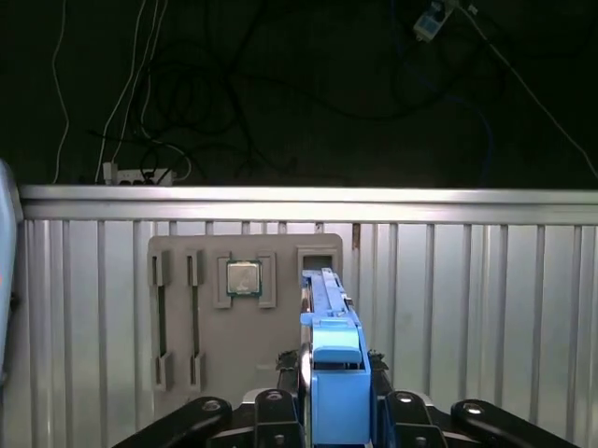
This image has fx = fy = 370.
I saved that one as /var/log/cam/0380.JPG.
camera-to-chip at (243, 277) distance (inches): 14.9
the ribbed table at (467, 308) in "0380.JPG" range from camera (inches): 15.7
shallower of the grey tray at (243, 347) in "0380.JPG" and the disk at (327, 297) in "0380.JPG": disk
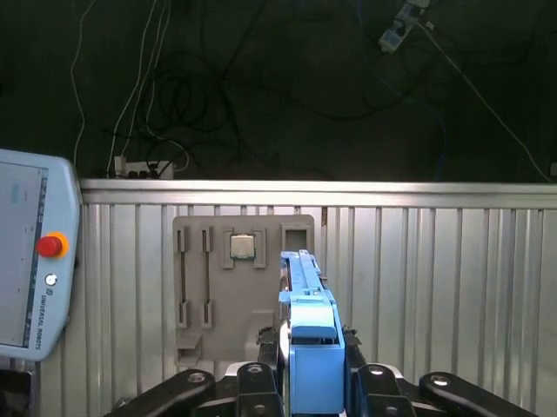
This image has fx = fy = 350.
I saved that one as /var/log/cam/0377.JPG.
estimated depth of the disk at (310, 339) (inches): 5.3
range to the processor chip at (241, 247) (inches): 19.3
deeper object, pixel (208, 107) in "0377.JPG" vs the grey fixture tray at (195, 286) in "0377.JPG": pixel (208, 107) in "0377.JPG"
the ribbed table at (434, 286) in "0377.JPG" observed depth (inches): 20.0
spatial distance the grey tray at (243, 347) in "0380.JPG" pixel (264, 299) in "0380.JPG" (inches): 2.4
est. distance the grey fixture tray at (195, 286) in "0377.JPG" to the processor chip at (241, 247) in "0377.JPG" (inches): 3.6
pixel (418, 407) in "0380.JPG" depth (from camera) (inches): 4.2
